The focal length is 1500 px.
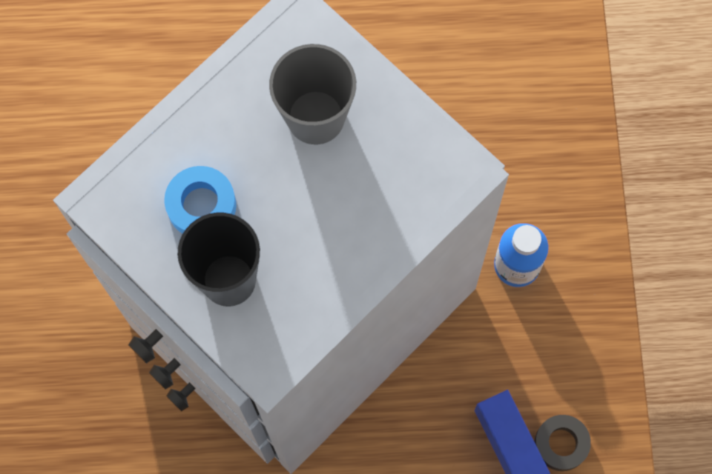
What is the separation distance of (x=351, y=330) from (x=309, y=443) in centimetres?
34.6

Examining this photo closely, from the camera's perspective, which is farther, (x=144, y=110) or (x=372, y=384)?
(x=144, y=110)

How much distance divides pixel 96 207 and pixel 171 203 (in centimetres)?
7.1

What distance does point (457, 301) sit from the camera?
5.495 feet

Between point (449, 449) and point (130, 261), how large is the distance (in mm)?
522

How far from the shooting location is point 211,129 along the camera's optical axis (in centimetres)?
132.9

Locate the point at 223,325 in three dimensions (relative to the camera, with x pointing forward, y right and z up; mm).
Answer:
(1280, -113, -76)

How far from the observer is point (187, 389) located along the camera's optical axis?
160.6 centimetres

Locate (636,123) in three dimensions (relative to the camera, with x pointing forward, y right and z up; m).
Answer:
(2.451, 0.460, 0.186)

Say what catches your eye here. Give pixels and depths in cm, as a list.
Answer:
- bottle (521, 255): 163.0 cm

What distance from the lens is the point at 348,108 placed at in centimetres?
125.9

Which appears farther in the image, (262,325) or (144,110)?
(144,110)

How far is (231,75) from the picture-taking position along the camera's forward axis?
1344 mm

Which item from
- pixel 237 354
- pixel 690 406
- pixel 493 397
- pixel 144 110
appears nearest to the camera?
pixel 237 354

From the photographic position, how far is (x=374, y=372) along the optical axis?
1.582 m

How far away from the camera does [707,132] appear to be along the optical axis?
244.5 centimetres

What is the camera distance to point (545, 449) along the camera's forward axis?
5.400 ft

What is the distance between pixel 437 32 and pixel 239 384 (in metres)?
0.682
